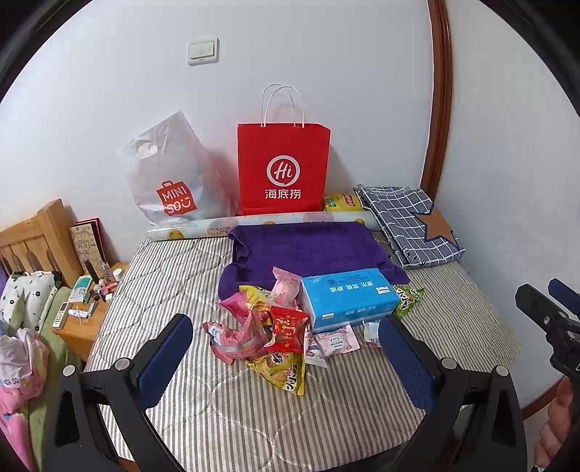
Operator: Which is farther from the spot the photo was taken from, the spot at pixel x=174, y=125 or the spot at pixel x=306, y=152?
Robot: the spot at pixel x=306, y=152
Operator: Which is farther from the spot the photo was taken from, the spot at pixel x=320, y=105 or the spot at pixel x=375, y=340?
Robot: the spot at pixel x=320, y=105
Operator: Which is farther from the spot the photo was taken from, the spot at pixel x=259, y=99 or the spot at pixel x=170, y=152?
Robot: the spot at pixel x=259, y=99
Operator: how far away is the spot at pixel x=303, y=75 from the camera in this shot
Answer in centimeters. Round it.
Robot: 49 cm
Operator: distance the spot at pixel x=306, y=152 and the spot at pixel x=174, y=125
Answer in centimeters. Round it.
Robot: 33 cm
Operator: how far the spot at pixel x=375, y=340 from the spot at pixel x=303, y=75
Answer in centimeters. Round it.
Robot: 68 cm
